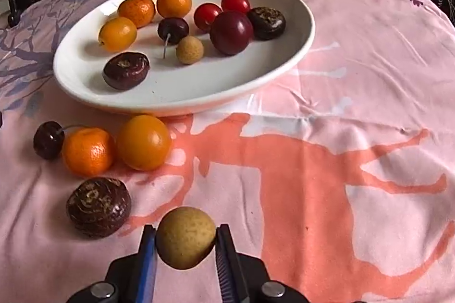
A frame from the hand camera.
Question: How about the small tan fruit, does it exceed 6.4cm across?
Answer: No

Question: Camera-wise, the table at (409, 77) or the small tan fruit, which is closer?
Answer: The small tan fruit

Question: How far does the small tan fruit at (185, 237) sit from the table? Measure in cm. A rough figure will do.
Answer: 25cm

